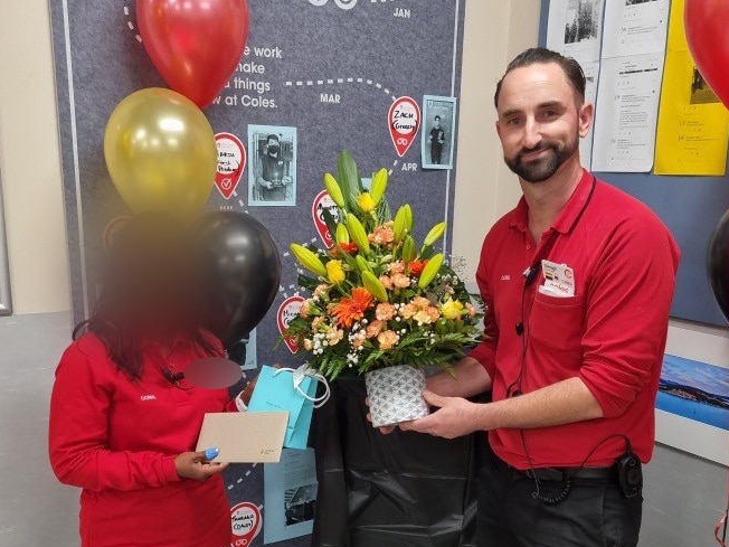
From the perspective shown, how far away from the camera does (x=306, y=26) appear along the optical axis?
1.57m

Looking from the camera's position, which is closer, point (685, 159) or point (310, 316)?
point (310, 316)

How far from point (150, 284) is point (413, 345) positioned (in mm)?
497

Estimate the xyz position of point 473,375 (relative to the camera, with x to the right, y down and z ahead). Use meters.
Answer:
(0.25, 0.24, 1.34)

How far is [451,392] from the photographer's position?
1.31m

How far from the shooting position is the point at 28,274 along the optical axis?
1.38 m

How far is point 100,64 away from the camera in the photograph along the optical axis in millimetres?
1347

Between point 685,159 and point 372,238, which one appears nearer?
point 372,238

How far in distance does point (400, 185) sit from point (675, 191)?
76 cm

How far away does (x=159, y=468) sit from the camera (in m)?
1.03

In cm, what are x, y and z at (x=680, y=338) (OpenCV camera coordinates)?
(83, 17, 151)

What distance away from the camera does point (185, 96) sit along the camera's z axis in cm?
125

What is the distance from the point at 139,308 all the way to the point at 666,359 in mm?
1332

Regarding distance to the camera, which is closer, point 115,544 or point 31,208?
point 115,544

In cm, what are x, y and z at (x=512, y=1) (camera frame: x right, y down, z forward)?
(50, -91, 194)

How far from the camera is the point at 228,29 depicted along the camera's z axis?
47.3 inches

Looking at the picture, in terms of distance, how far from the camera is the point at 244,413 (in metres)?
1.09

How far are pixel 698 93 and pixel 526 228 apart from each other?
1.95 ft

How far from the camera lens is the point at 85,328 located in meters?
1.21

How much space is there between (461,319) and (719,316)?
73 centimetres

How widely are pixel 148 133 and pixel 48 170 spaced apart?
406 millimetres
